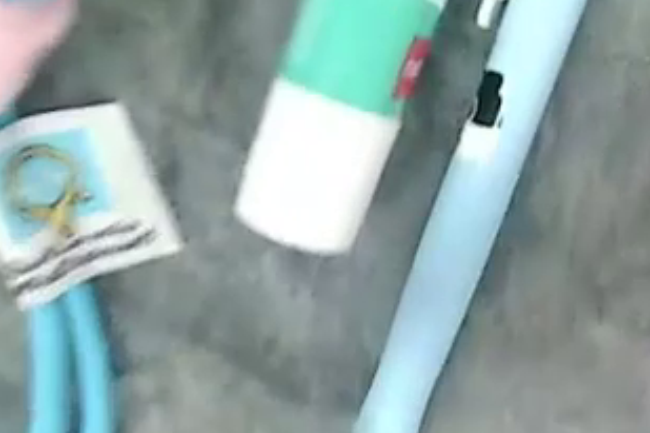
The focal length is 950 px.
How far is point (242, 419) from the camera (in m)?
0.177
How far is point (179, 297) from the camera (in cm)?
16.8
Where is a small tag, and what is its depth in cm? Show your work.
Pixel: (62, 190)
Edge pixels: (34, 117), (96, 276)
Size in pixels = √((96 − 34)² + (276 − 117)²) = 171 px
Real size ≈ 2.8 cm
Distance = focal length × real size / size in pixels = 950 × 2.8 / 171 = 15.6 cm
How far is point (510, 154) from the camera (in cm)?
14.8
